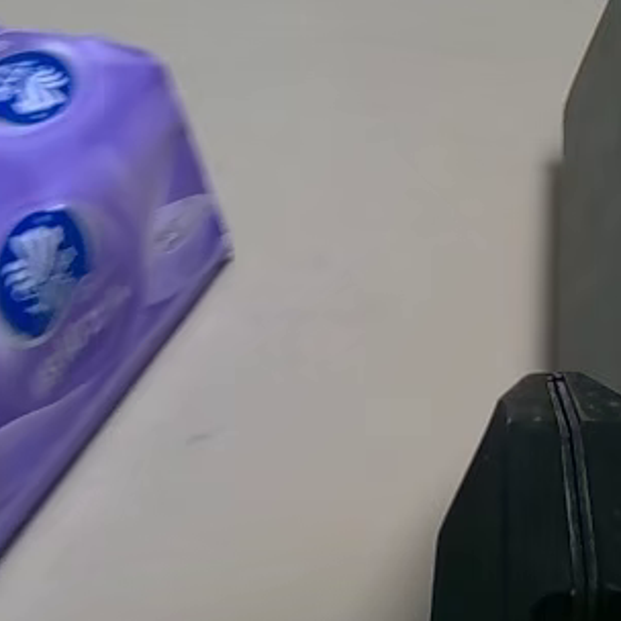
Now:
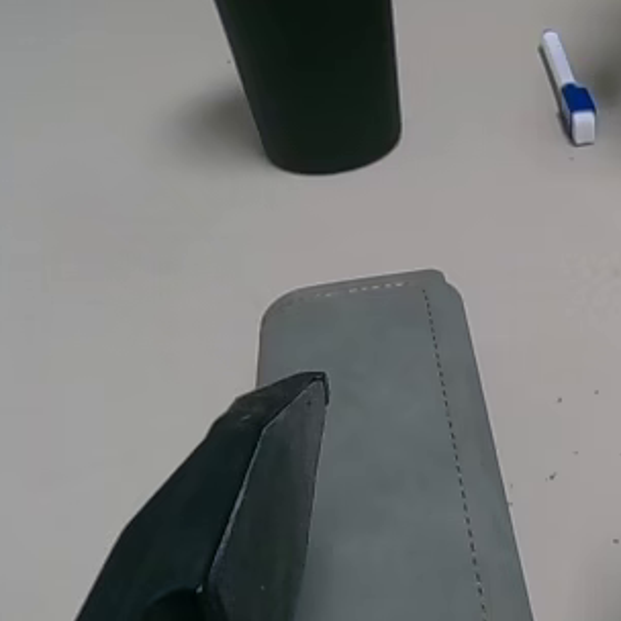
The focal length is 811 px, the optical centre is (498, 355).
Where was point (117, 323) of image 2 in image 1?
[461, 107]
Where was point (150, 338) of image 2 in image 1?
[494, 123]
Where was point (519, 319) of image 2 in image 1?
out of view
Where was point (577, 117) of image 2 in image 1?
out of view
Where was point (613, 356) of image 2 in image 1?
out of view
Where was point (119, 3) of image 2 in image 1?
out of view
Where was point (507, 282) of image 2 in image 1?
out of view
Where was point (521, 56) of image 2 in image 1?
out of view
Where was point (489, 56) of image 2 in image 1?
out of view
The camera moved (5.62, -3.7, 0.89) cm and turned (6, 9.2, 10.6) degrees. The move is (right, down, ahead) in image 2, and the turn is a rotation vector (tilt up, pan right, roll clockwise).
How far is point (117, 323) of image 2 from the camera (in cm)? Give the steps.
In image 1: (461, 107)
Lens distortion: small
With the camera's turn undone = (461, 107) rotated by (-6, -9.2, -10.6) degrees = (294, 215)
Disparity in x = 294 − 117 = 177 px
Pixels from centre = 294 − 498 = -204 px
Depth = (focal length × move right − pixels from centre × move ahead) ÷ disparity = (811 × 5.62 − (-204) × 0.89) ÷ 177 = (4557.82 − (-181.56)) ÷ 177 = 4739.38 ÷ 177 = 26.8 cm
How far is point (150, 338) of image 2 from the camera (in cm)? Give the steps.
In image 1: (494, 123)
Lens distortion: small
With the camera's turn undone = (494, 123) rotated by (-6, -9.2, -10.6) degrees = (330, 226)
Disparity in x = 330 − 150 = 180 px
Pixels from centre = 330 − 498 = -168 px
Depth = (focal length × move right − pixels from centre × move ahead) ÷ disparity = (811 × 5.62 − (-168) × 0.89) ÷ 180 = (4557.82 − (-149.52)) ÷ 180 = 4707.34 ÷ 180 = 26.2 cm
